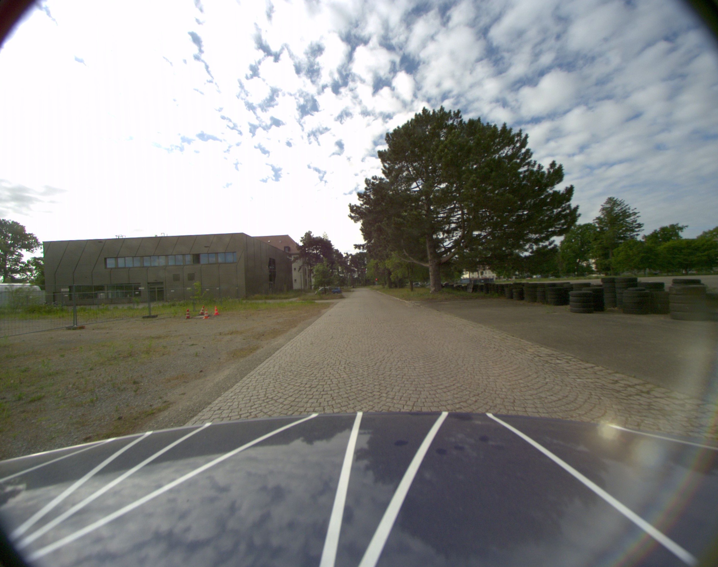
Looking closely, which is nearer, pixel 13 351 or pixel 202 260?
pixel 13 351

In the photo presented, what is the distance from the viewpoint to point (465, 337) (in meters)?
7.67

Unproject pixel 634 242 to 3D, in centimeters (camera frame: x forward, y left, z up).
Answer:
(7549, -8216, 1304)

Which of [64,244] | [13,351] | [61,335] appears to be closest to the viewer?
[13,351]

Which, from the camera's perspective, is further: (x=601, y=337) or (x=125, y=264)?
(x=125, y=264)

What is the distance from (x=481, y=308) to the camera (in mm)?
14678

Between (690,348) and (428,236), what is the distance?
1818 centimetres

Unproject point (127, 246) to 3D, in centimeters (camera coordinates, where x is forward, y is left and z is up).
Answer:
(3797, 3502, 602)

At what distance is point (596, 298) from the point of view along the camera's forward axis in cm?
978

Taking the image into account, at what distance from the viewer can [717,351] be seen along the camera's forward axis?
17.4ft

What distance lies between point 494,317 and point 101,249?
52.8 metres

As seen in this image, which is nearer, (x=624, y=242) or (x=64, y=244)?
(x=64, y=244)

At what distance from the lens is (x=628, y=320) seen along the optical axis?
894cm

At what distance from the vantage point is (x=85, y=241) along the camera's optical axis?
38.0 m

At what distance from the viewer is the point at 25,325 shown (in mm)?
14830

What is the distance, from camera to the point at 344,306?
19.5 metres

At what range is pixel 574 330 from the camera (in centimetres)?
774

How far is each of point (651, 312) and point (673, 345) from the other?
430 centimetres

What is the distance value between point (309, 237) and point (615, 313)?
225 feet

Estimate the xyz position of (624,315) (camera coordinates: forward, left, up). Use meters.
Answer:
(9.14, -9.57, -1.06)

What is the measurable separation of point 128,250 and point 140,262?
4.42 metres

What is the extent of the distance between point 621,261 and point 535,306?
307 feet

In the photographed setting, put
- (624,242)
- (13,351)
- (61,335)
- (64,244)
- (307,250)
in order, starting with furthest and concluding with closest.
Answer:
(624,242)
(307,250)
(64,244)
(61,335)
(13,351)
